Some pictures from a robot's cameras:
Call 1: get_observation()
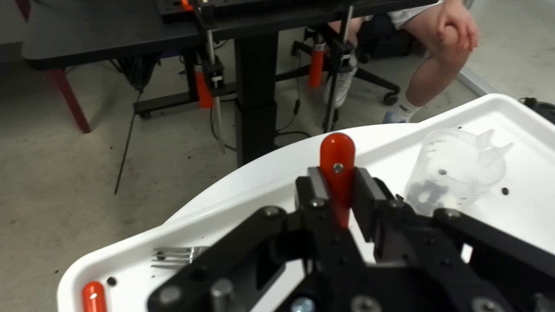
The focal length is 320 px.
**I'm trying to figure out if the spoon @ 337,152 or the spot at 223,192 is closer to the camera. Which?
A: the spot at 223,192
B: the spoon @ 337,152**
B

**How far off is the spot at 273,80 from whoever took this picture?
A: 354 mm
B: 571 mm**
B

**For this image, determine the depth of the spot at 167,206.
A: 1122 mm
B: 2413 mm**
A

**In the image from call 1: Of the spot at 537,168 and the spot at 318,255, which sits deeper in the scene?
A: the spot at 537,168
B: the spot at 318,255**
A

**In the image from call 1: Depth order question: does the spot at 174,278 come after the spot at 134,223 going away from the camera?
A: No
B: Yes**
A

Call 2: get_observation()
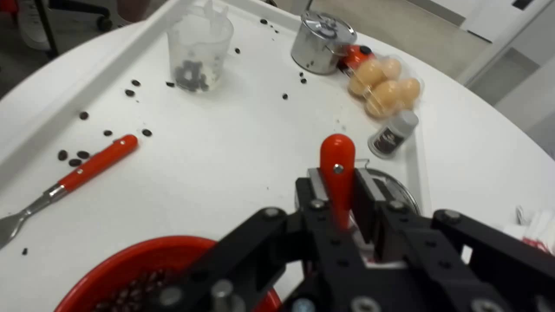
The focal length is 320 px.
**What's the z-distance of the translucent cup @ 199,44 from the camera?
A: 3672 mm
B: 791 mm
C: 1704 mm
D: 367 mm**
D

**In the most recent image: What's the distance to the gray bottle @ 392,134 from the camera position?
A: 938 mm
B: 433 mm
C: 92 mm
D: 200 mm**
B

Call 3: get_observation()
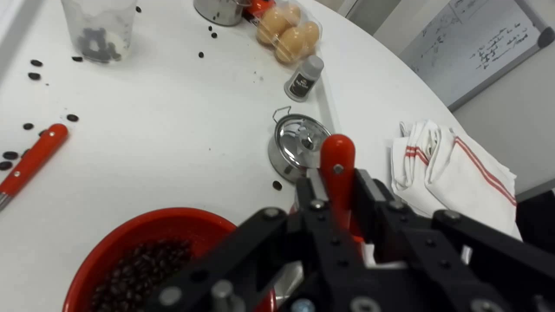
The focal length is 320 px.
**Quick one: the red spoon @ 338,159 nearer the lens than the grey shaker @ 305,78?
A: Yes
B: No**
A

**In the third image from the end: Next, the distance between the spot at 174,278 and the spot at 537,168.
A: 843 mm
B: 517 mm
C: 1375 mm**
B

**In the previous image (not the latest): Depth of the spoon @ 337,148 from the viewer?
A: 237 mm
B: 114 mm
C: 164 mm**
C

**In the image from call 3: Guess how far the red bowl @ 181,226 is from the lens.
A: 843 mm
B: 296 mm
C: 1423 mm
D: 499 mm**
B

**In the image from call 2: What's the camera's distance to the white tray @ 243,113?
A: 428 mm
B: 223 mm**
A

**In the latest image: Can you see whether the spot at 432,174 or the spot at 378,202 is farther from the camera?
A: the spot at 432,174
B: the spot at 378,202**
A

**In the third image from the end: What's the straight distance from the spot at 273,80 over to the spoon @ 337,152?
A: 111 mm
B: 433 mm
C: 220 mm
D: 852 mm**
B

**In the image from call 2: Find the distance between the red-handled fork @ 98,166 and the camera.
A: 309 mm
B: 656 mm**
A

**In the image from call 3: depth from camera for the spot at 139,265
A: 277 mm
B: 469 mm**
A

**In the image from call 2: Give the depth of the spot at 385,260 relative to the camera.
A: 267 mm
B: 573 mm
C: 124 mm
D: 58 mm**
C

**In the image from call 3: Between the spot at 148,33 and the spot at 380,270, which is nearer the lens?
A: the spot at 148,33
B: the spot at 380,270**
B

